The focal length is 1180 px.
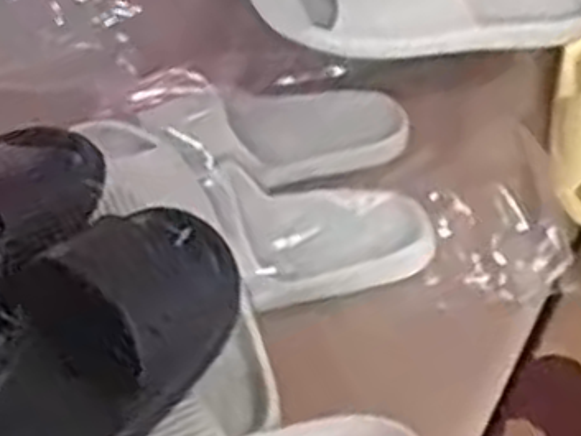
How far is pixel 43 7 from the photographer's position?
0.993 meters

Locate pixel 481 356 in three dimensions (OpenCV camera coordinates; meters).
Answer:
(0.132, 0.096, 0.832)

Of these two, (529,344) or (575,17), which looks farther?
(575,17)

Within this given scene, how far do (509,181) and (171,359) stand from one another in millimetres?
304

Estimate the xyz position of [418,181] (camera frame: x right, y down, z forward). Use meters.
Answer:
(0.096, -0.027, 0.896)

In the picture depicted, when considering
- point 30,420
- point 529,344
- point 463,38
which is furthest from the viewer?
point 463,38

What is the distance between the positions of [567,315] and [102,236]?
1.116 feet

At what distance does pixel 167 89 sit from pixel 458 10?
0.234 meters

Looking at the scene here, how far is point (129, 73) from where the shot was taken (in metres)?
0.949

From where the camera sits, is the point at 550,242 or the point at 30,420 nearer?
the point at 30,420

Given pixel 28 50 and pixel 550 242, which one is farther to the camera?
pixel 28 50

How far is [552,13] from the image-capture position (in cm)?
92.8

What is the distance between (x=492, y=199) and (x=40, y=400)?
0.361m

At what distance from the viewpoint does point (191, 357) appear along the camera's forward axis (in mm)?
683

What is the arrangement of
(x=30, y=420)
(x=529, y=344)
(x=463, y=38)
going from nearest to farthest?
(x=30, y=420) < (x=529, y=344) < (x=463, y=38)

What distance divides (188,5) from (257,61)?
0.078 metres

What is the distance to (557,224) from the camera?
83.5cm

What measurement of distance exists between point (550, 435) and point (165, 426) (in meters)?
0.281

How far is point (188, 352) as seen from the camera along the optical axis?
68.4 cm

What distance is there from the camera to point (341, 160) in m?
0.931

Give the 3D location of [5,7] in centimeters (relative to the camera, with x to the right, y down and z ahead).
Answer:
(-24.7, -18.3, 100.7)

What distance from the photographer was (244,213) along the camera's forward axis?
873 millimetres

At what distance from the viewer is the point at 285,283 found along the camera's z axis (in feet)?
2.789
